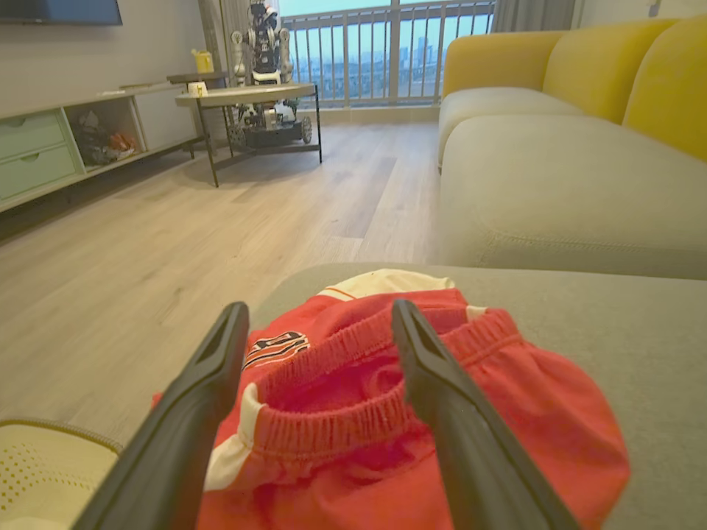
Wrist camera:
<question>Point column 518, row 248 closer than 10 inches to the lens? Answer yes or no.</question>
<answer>No.</answer>
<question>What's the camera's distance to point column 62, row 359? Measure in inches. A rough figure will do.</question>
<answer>33 inches.</answer>
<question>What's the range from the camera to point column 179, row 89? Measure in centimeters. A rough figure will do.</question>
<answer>237 centimeters.</answer>
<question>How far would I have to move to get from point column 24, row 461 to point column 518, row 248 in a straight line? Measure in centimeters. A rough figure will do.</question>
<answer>86 centimeters.</answer>
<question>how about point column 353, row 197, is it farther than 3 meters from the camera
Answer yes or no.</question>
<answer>No.</answer>
